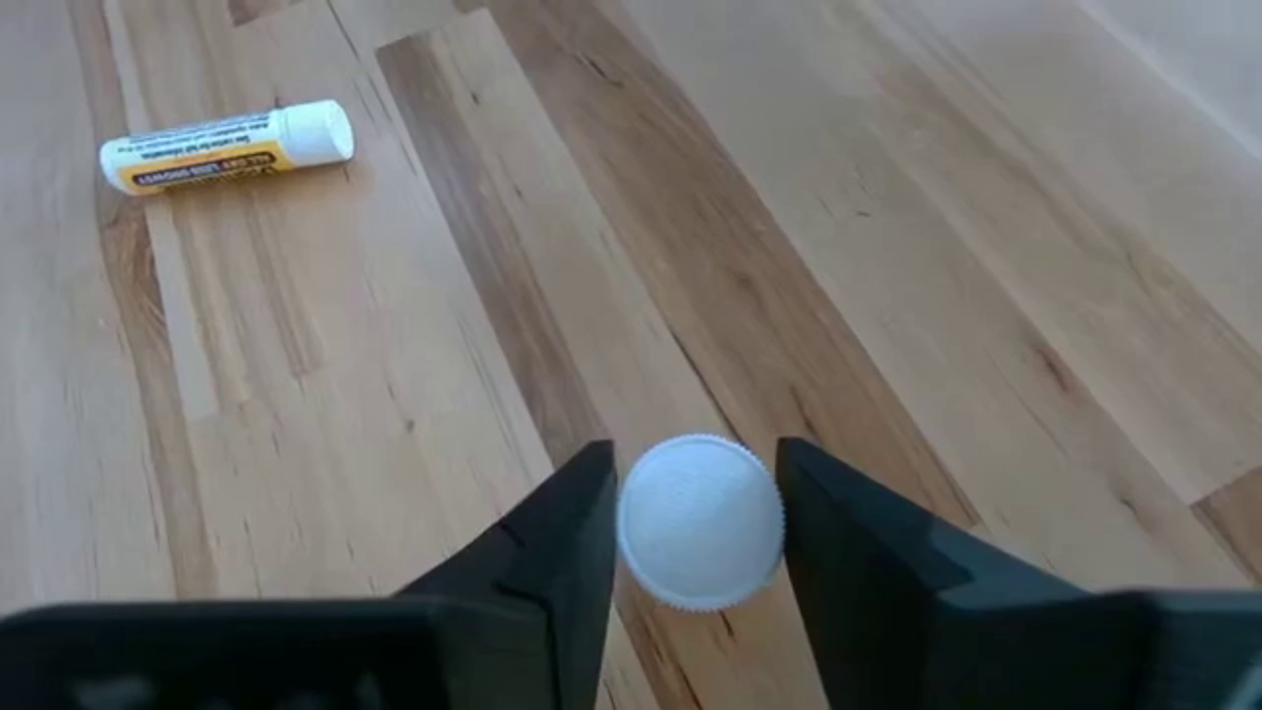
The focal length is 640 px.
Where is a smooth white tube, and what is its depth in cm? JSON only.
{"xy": [225, 146], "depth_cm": 19.5}
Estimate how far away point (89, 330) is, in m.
0.187
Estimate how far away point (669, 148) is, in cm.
20.1
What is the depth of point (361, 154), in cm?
20.7
